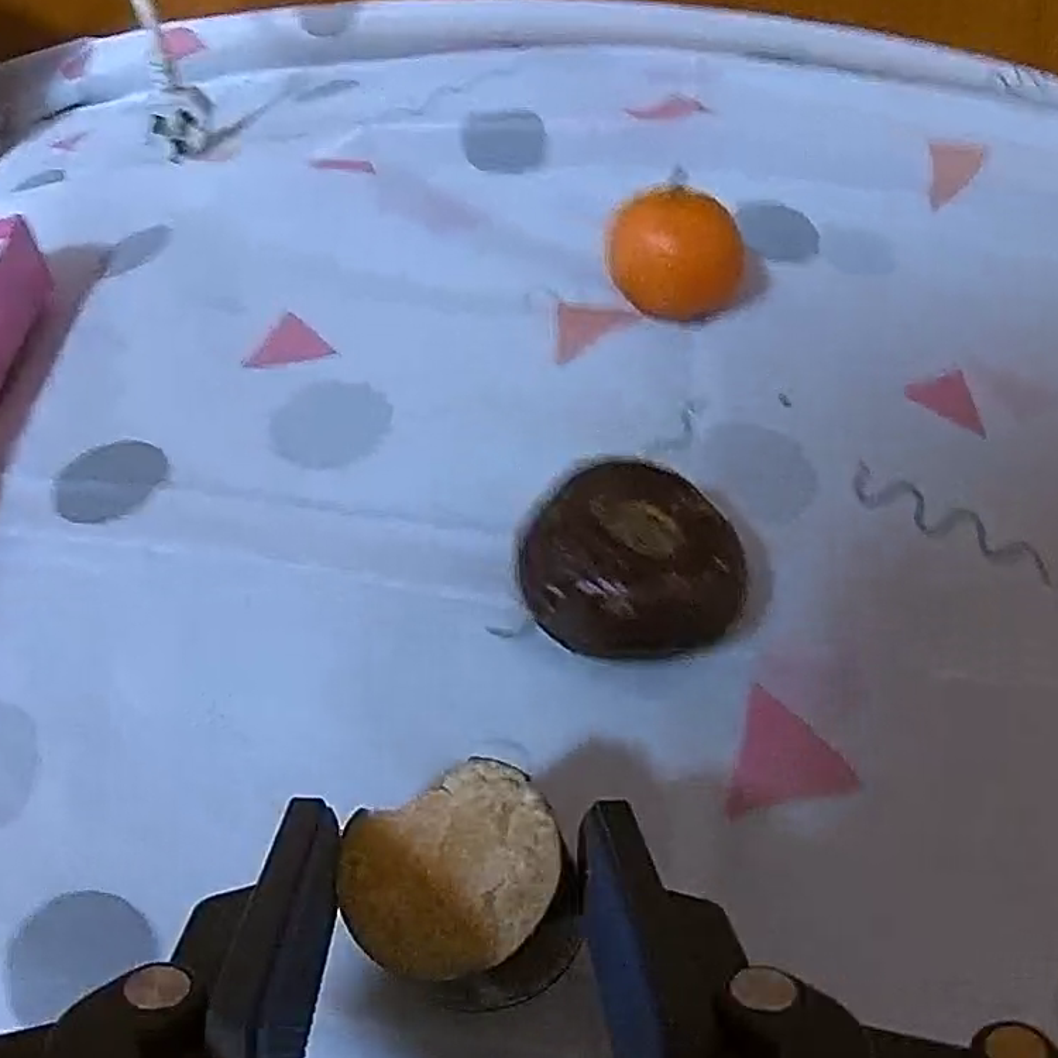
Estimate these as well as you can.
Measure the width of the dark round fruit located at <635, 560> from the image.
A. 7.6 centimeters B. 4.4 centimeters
B

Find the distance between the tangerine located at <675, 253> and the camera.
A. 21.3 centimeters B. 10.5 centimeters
A

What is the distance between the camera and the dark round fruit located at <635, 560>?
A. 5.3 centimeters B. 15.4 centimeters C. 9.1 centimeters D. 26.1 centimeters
B

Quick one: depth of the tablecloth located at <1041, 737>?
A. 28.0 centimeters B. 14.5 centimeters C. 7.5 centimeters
B

